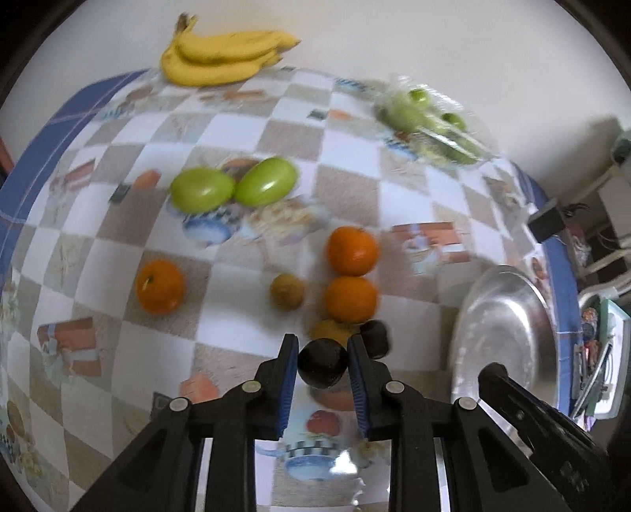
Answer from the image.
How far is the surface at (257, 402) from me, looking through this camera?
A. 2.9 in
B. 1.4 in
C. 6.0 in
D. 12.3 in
A.
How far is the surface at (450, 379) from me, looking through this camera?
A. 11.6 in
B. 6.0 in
B.
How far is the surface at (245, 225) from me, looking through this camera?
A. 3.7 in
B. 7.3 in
B.
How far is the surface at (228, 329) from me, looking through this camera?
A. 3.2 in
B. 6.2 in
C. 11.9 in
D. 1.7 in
B.
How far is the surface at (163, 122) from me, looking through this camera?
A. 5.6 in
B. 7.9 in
B.
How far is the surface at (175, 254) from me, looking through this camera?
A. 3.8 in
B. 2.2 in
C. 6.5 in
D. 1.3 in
C.
